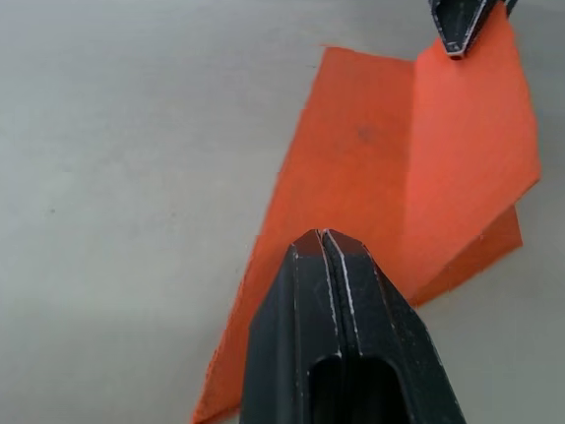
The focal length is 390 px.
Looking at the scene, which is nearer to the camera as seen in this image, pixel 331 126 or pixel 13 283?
pixel 13 283

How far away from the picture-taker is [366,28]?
0.571ft

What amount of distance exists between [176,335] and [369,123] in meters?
0.09

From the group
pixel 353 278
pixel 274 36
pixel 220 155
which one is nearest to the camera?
pixel 353 278

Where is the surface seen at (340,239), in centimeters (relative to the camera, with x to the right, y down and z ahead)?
(1.3, 0.6, 8.8)

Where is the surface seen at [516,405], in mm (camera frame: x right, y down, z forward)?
(53, 44, 84)

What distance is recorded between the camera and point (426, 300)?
0.316 feet

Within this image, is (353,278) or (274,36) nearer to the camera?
(353,278)

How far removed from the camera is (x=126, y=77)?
14.6cm

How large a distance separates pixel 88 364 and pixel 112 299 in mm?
16

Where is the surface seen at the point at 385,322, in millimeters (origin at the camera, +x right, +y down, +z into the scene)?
(17, 18, 63)

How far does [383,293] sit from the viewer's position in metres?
0.07

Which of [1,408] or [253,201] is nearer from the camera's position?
[1,408]

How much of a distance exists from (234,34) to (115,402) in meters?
0.14

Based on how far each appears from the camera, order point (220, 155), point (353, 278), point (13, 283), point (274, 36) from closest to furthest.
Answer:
point (353, 278) → point (13, 283) → point (220, 155) → point (274, 36)

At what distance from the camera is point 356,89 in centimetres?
14.5

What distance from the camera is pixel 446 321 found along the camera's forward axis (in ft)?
0.31

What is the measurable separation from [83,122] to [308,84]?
0.08 m

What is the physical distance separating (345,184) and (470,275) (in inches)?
1.70

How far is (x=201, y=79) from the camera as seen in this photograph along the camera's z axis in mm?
147

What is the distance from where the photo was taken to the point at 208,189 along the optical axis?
0.379 ft

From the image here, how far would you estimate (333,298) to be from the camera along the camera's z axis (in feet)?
0.22

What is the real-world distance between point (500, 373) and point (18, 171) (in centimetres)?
14.3
